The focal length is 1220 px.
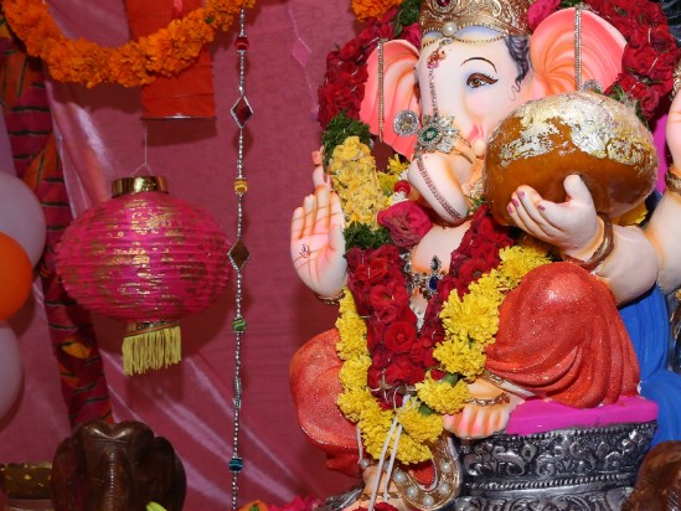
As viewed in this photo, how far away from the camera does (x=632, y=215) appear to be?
10.2ft

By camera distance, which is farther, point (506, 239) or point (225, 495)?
point (225, 495)

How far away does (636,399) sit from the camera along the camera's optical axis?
9.43 ft

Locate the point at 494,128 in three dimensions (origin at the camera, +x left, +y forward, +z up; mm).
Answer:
(-383, 3026, 316)

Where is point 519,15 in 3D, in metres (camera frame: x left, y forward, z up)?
(-0.47, 3.21, 0.63)

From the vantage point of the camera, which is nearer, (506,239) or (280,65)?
(506,239)

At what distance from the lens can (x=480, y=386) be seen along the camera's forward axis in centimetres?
289

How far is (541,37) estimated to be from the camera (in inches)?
123

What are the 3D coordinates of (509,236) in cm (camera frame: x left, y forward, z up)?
(-42, 300, 5)

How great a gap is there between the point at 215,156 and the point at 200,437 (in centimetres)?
112

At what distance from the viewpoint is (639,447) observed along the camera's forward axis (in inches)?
112

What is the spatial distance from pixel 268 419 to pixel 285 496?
12.0 inches

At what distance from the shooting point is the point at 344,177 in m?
3.32

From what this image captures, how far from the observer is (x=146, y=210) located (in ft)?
12.6

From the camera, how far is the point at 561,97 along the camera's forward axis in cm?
278

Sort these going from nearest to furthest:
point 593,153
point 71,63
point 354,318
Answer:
1. point 593,153
2. point 354,318
3. point 71,63

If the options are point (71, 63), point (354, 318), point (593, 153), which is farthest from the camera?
point (71, 63)

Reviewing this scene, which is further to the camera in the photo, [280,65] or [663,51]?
[280,65]

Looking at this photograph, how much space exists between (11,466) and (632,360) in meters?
2.31

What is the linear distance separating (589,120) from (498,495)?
90 cm

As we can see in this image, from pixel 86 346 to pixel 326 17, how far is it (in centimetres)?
158

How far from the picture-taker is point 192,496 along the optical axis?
16.0ft

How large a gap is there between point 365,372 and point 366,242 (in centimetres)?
35
